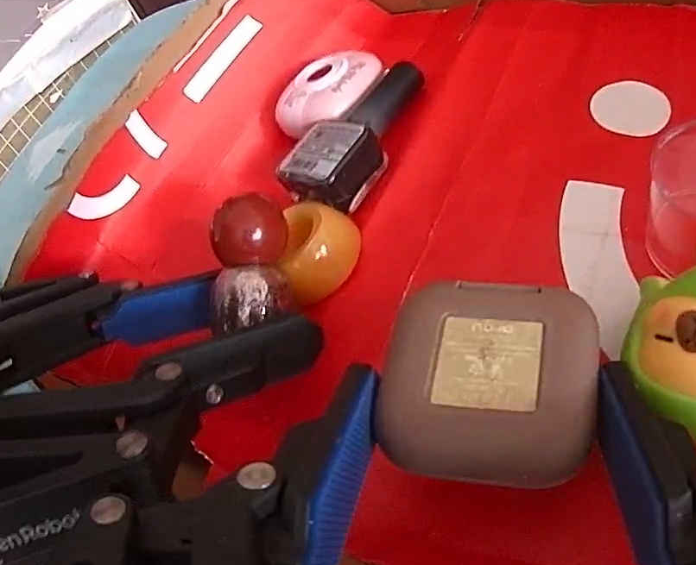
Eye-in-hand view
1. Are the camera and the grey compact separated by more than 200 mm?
No
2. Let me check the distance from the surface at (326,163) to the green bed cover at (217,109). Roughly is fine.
The camera can't see the green bed cover from here.
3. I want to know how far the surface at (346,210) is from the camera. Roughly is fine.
Close to 198 mm.
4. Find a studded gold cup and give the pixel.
No studded gold cup in view, so I can't say.
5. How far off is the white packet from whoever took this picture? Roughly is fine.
There isn't a white packet in this view.
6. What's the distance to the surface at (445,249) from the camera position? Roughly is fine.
The depth is 175 mm.
